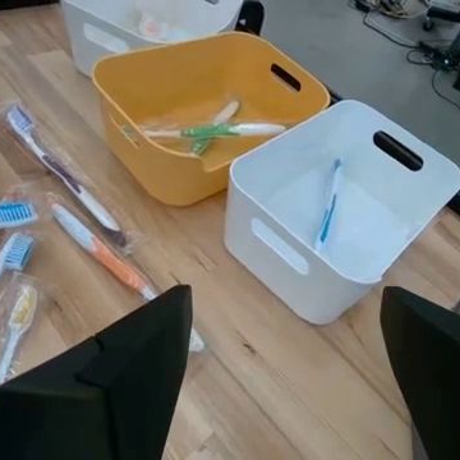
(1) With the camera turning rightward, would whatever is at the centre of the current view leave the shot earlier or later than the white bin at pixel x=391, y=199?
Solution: Earlier
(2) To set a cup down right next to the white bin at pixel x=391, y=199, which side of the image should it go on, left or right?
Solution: Right
